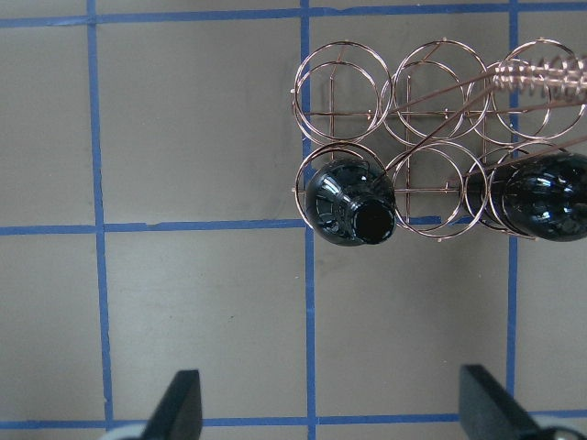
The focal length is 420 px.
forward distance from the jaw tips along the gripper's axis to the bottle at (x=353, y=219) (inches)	3.4
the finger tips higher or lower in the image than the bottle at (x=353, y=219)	lower
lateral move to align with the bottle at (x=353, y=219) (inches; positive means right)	+0.8
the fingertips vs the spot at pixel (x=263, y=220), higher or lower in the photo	lower
